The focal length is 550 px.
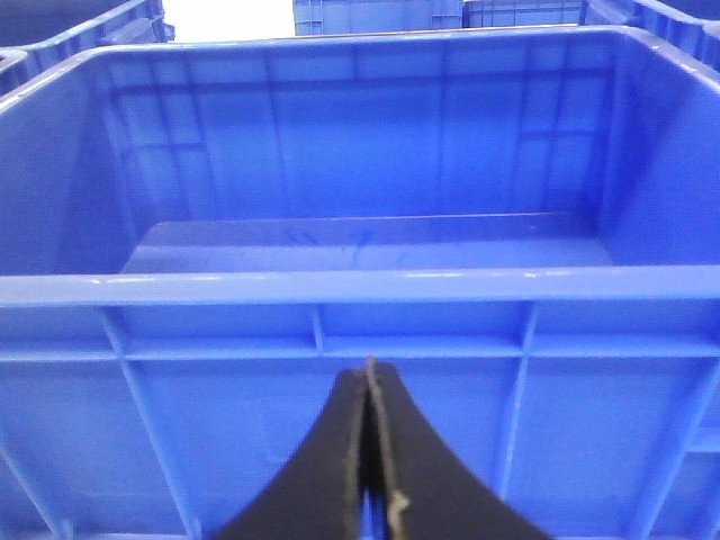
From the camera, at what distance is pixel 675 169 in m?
0.34

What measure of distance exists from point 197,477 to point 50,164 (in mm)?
246

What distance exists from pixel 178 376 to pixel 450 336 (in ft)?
0.33

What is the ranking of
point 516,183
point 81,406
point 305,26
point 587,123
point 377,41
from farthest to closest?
point 305,26 → point 516,183 → point 587,123 → point 377,41 → point 81,406

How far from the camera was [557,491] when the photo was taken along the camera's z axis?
23.4 centimetres

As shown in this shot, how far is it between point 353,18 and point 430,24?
0.636 feet

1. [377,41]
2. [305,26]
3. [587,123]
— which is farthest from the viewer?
[305,26]

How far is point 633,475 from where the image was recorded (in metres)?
0.23

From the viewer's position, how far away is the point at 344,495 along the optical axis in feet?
0.23

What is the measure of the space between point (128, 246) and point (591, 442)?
398 millimetres

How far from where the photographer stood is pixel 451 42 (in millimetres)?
424

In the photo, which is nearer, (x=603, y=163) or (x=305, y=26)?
(x=603, y=163)

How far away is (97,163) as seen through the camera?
0.43 meters

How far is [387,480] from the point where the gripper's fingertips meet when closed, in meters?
0.04

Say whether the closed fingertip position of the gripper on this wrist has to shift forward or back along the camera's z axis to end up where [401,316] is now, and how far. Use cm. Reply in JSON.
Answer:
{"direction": "forward", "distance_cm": 6.4}

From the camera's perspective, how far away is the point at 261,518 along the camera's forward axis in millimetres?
66

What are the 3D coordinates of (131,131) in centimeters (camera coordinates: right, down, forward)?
(-19.0, -10.6, 47.1)

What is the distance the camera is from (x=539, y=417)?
0.21 m

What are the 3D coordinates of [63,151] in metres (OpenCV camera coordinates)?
(-0.204, -0.074, 0.390)

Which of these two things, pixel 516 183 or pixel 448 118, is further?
pixel 516 183

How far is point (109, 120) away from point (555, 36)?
1.165 ft

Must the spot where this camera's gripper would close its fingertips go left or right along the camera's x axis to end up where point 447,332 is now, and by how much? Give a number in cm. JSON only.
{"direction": "right", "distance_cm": 2.7}

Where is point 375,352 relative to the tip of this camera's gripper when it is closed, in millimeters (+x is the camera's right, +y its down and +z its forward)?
(3, 0, 70)

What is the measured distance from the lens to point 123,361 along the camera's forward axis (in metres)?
0.19

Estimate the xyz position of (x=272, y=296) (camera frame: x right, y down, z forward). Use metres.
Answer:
(-0.026, 0.012, 0.172)

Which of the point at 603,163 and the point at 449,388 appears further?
the point at 603,163
